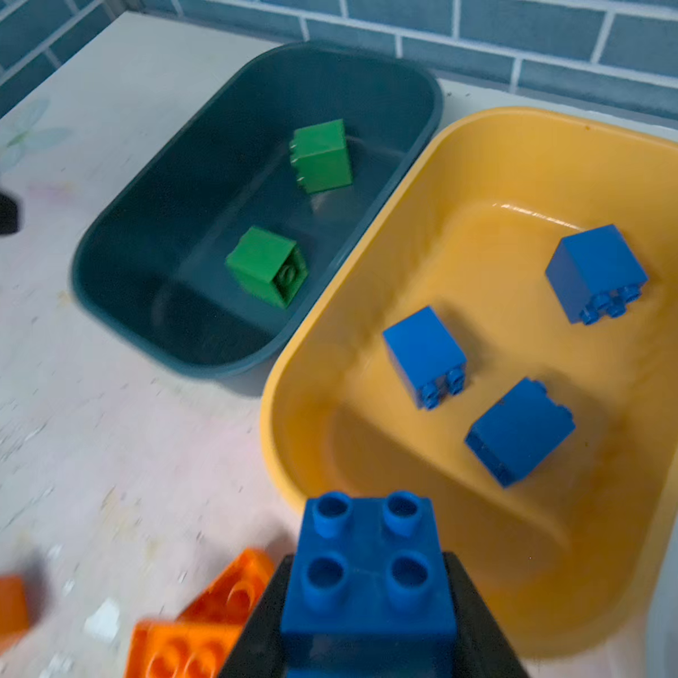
If the image centre were the origin and the x-axis pointed right, would the blue brick seen at [526, 425]'s x value be negative or positive?
=> positive
Cutting the photo along a vertical line between the blue brick seen at [526, 425] and the green brick seen at [266, 262], which half, right or left, would the green brick seen at [266, 262] end up in?
=> left
